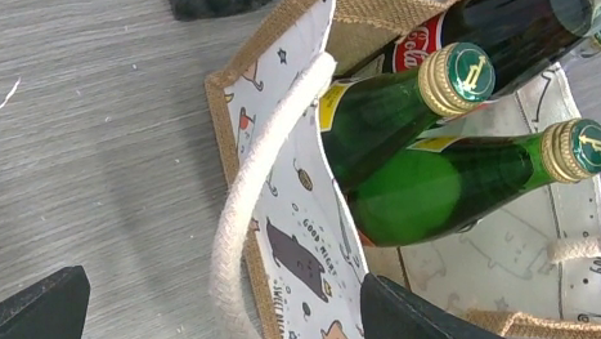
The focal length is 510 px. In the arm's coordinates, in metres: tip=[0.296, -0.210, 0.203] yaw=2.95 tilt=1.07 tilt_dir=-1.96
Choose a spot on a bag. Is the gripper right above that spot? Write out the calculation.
Bag: at (529, 272)
Going straight down, the gripper lands at: (223, 280)
Gap right in the picture ≈ 0.223 m
Gap up in the picture ≈ 0.013 m
Picture right, in the arm's axes = (cos(yaw), sin(yaw)) = (cos(2.95), sin(2.95)) = (-0.982, 0.190)
Picture up, in the arm's axes = (-sin(yaw), cos(yaw)) = (-0.190, -0.982)
Move = gap right × picture right + gap up × picture up = 0.223 × (-0.982, 0.190) + 0.013 × (-0.190, -0.982) = (-0.221, 0.030) m
Goal = tip + move = (0.296, -0.210) + (-0.221, 0.030) = (0.075, -0.180) m
Length of the move = √((-0.221)² + 0.030²) = 0.223 m
Lined up (within 0.02 m)? 0.223 ≥ 0.02, so no
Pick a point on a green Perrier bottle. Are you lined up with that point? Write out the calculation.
Green Perrier bottle: at (443, 182)
Going straight down, the gripper lands at: (223, 280)
Gap right in the picture ≈ 0.151 m
Gap up in the picture ≈ 0.060 m
Picture right, in the arm's axes = (cos(yaw), sin(yaw)) = (cos(2.95), sin(2.95)) = (-0.982, 0.190)
Picture up, in the arm's axes = (-sin(yaw), cos(yaw)) = (-0.190, -0.982)
Move = gap right × picture right + gap up × picture up = 0.151 × (-0.982, 0.190) + 0.060 × (-0.190, -0.982) = (-0.160, -0.030) m
Goal = tip + move = (0.296, -0.210) + (-0.160, -0.030) = (0.136, -0.240) m
Length of the move = √((-0.160)² + (-0.030)²) = 0.163 m
Lined up (within 0.02 m)? 0.163 ≥ 0.02, so no
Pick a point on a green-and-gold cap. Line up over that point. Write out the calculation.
Green-and-gold cap: at (457, 77)
Going straight down, the gripper lands at: (223, 280)
Gap right in the picture ≈ 0.096 m
Gap up in the picture ≈ 0.081 m
Picture right, in the arm's axes = (cos(yaw), sin(yaw)) = (cos(2.95), sin(2.95)) = (-0.982, 0.190)
Picture up, in the arm's axes = (-sin(yaw), cos(yaw)) = (-0.190, -0.982)
Move = gap right × picture right + gap up × picture up = 0.096 × (-0.982, 0.190) + 0.081 × (-0.190, -0.982) = (-0.110, -0.061) m
Goal = tip + move = (0.296, -0.210) + (-0.110, -0.061) = (0.186, -0.271) m
Length of the move = √((-0.110)² + (-0.061)²) = 0.126 m
Lined up before moving (within 0.02 m)? 0.126 ≥ 0.02, so no
